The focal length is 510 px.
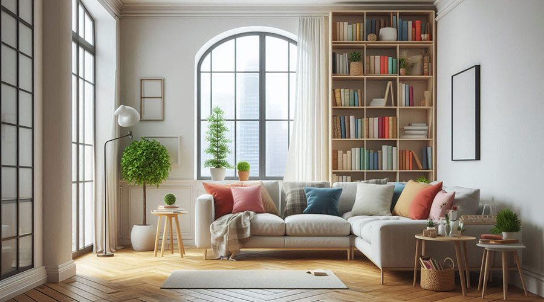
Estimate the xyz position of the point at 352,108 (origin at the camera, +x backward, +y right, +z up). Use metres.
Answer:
(-6.52, 1.03, 0.55)

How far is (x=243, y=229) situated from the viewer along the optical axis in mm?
5348

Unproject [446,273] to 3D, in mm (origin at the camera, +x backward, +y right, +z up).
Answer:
(-4043, 1384, -971)

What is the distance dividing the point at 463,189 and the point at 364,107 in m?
1.93

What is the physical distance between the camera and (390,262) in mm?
4254

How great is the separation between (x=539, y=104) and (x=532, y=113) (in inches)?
4.2

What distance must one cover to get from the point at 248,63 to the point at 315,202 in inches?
90.5

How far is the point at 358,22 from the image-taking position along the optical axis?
22.2 feet

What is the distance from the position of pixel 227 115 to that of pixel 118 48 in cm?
165

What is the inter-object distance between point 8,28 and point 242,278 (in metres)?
2.73

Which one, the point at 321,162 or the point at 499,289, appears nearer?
the point at 499,289

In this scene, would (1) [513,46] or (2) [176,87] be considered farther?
(2) [176,87]

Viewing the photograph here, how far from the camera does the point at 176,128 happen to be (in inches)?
263

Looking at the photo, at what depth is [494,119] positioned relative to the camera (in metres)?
4.82

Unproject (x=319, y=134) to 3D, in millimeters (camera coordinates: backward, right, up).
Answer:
(-6633, 618, 209)

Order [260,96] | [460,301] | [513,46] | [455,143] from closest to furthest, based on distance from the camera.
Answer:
[460,301], [513,46], [455,143], [260,96]

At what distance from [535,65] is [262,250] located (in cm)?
352

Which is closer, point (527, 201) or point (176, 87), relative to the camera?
point (527, 201)

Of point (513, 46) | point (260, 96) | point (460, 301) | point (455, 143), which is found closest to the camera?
point (460, 301)

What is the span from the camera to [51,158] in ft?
14.4

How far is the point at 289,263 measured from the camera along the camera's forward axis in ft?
17.3

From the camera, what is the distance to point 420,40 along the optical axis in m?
6.54

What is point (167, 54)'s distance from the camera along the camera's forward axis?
6.73m
